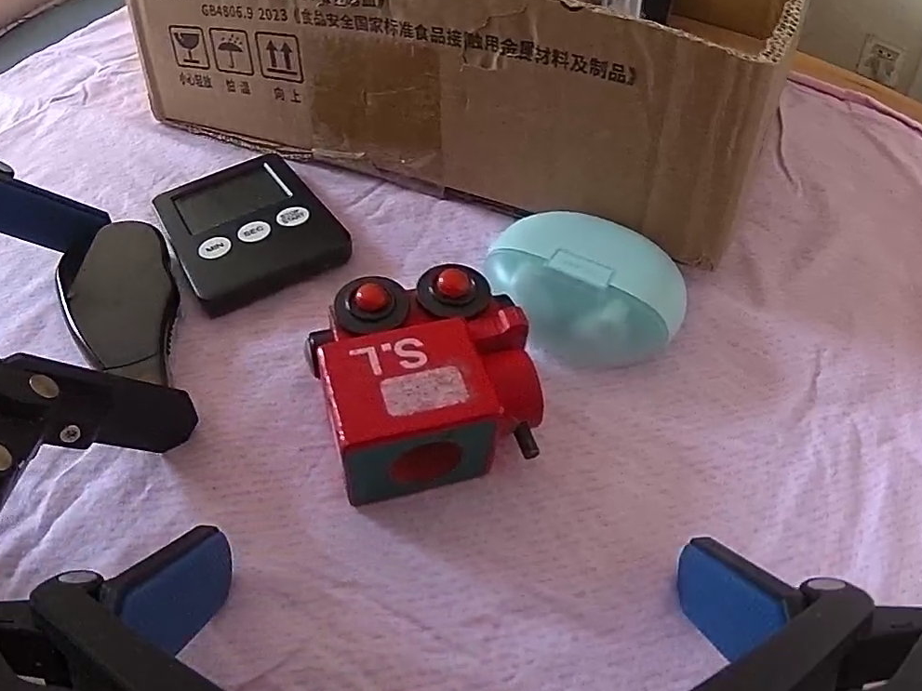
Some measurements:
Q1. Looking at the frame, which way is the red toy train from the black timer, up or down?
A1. down

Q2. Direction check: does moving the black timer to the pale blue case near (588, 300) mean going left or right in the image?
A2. right

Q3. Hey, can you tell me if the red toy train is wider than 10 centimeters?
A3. no

